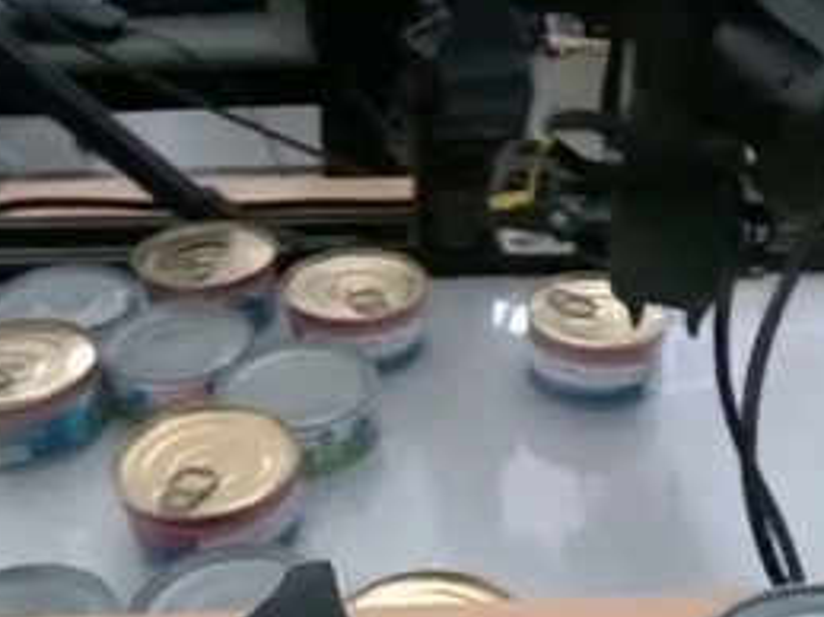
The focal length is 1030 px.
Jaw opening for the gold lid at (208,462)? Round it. approx. 0.09 m
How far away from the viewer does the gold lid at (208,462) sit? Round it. approx. 0.49 m
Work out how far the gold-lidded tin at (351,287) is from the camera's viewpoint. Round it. approx. 0.63 m
